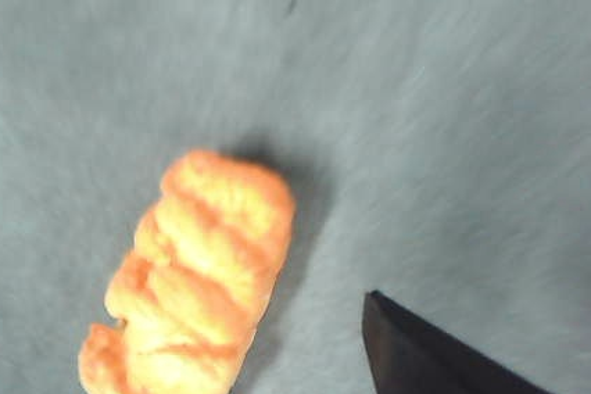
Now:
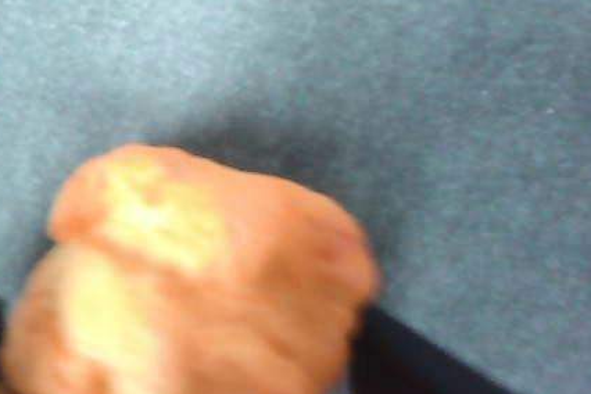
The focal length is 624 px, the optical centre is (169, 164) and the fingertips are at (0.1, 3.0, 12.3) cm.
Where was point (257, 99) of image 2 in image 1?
[274, 136]
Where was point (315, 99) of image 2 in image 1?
[303, 138]
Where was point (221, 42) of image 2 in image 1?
[259, 107]
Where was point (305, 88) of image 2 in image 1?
[299, 132]
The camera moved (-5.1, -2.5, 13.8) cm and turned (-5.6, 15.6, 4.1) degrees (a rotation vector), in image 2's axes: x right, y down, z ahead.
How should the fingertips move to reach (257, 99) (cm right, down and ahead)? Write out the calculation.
Same point in image 1: (274, 136)
Lens distortion: small
Without the rotation = (274, 136) rotated by (5.6, -15.6, -4.1) degrees = (99, 73)
Parallax in x = 99 - 257 = -158 px
Pixels from centre = 99 - 169 = -70 px
Depth = (focal length * move right - pixels from centre * move ahead) / parallax = (624 * (-5.1) - (-70) * 13.8) / (-158) = (-3182.4 - (-966)) / (-158) = -2216.4 / (-158) = 14.0 cm
Right of the camera = (x - centre x) * depth / focal length = (257 - 169) * 14.0 / 624 = 2.0 cm
Down from the camera = (y - centre y) * depth / focal length = (99 - 164) * 14.0 / 624 = -1.5 cm
Offset = (right, down, depth) - fingertips = (2.0, -1.5, 14.0) - (0.1, 3.0, 12.3) = (1.9, -4.5, 1.7) cm
Would the fingertips close on that exact spot? no
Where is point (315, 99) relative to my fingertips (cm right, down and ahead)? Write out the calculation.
Same point in image 1: (303, 138)
Lens distortion: small
Without the rotation = (303, 138) rotated by (5.6, -15.6, -4.1) degrees = (127, 74)
Parallax in x = 127 - 315 = -188 px
Pixels from centre = 127 - 169 = -42 px
Depth = (focal length * move right - pixels from centre * move ahead) / parallax = (624 * (-5.1) - (-42) * 13.8) / (-188) = (-3182.4 - (-579.6)) / (-188) = -2602.8 / (-188) = 13.8 cm
Right of the camera = (x - centre x) * depth / focal length = (315 - 169) * 13.8 / 624 = 3.2 cm
Down from the camera = (y - centre y) * depth / focal length = (99 - 164) * 13.8 / 624 = -1.4 cm
Offset = (right, down, depth) - fingertips = (3.2, -1.4, 13.8) - (0.1, 3.0, 12.3) = (3.1, -4.4, 1.5) cm
Would the fingertips close on that exact spot? no
